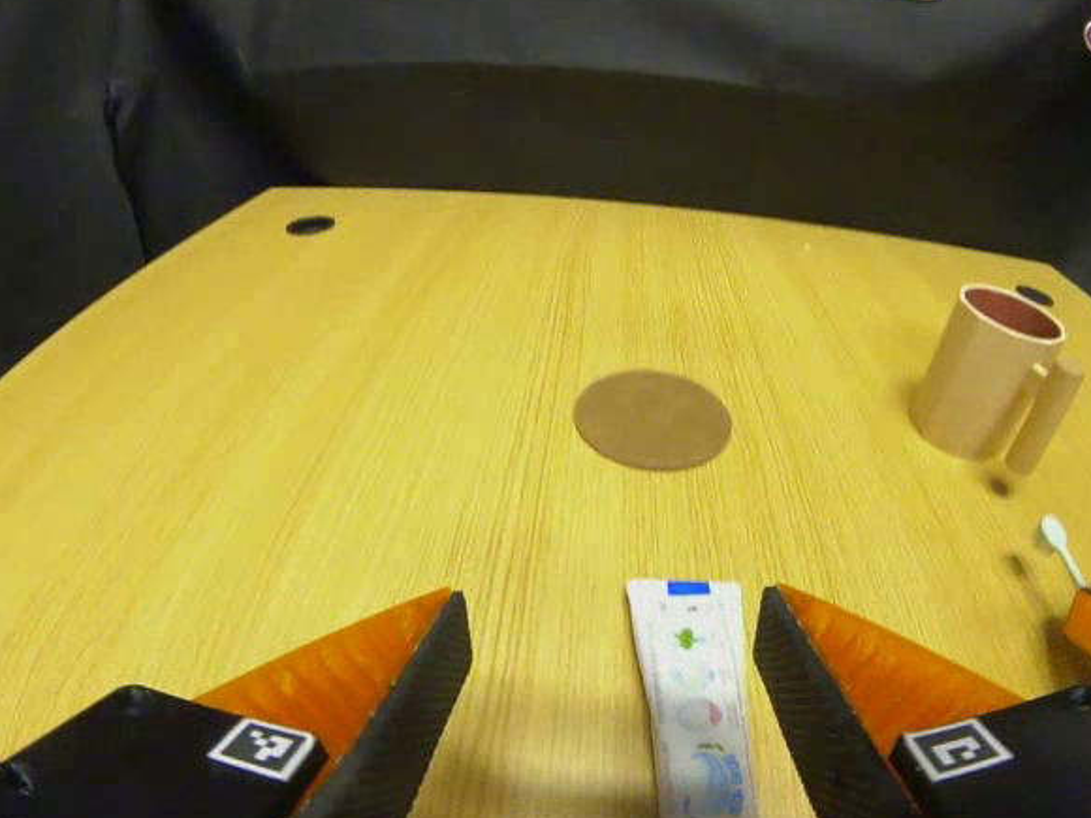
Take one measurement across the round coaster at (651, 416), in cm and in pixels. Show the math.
Actual size ≈ 9.5 cm
Edge pixels: (574, 420), (730, 420)
Apparent size = 730 − 574 = 156 px
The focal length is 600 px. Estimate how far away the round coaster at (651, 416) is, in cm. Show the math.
Distance from the camera = focal length × actual size ÷ apparent size = 600 × 9.5 ÷ 156 = 36.5 cm
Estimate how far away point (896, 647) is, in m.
0.105
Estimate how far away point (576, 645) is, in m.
0.221
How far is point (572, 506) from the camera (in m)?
0.289
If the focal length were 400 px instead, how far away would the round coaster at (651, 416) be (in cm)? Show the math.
Distance from the camera = focal length × actual size ÷ apparent size = 400 × 9.5 ÷ 156 = 24.4 cm
